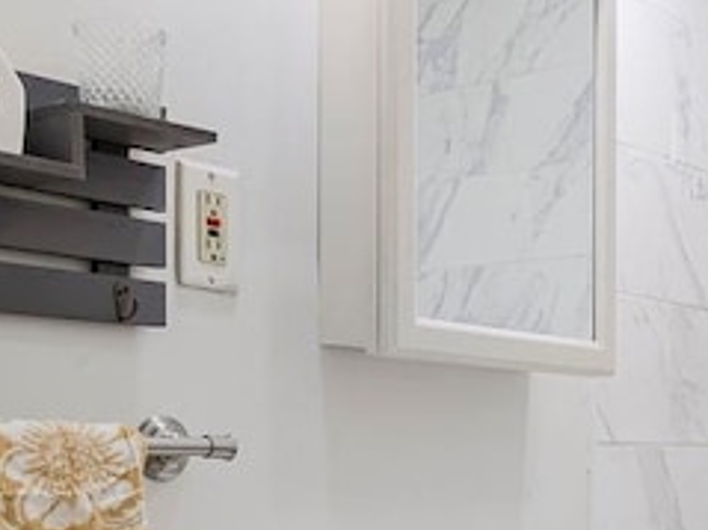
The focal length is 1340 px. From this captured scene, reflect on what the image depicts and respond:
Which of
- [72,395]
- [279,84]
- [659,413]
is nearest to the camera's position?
[72,395]

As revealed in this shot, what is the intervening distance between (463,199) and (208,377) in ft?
1.31

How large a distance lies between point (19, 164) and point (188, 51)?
0.30 meters

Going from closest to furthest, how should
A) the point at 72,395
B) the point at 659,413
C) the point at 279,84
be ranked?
the point at 72,395 < the point at 279,84 < the point at 659,413

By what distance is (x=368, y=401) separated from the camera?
5.10ft

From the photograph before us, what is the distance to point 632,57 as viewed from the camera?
206cm

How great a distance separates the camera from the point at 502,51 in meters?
1.69

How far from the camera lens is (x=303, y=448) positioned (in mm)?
1476

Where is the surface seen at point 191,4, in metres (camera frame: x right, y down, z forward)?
(-0.16, -0.26, 1.43)

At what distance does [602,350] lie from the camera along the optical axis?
176 centimetres

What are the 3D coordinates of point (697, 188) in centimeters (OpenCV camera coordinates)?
(56, -13, 217)

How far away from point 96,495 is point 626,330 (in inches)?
40.9

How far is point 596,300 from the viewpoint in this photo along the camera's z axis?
1.77m

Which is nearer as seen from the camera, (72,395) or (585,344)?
(72,395)

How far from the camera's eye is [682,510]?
2.04m

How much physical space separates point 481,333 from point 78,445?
56 cm

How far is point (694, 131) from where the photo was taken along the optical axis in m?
2.18

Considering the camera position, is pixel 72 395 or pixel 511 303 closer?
pixel 72 395

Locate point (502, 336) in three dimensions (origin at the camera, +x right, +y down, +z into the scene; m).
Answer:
(0.18, 0.08, 1.60)

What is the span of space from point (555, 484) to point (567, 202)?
39cm

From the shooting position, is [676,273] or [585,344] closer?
[585,344]

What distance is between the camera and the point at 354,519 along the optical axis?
5.00 ft

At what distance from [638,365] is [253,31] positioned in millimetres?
839
